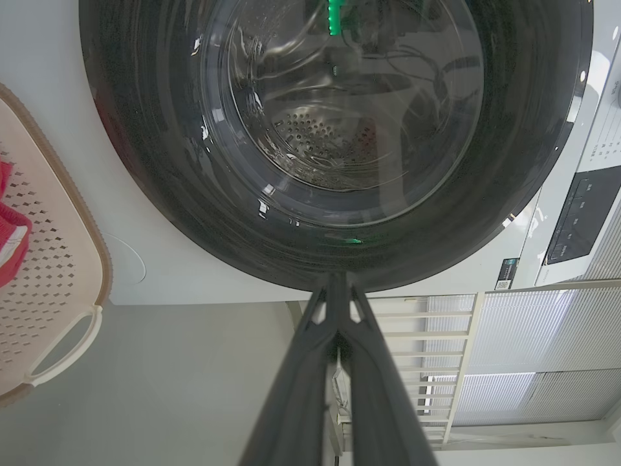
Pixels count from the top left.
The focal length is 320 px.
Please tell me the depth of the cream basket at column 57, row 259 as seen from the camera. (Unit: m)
0.442 meters
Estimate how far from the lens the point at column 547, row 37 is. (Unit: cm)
25.7 centimeters
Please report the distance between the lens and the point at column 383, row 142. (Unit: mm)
398 millimeters
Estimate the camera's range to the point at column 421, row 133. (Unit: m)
0.378 meters
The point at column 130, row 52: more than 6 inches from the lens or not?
Yes
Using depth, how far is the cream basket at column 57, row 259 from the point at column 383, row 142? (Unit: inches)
18.0 inches
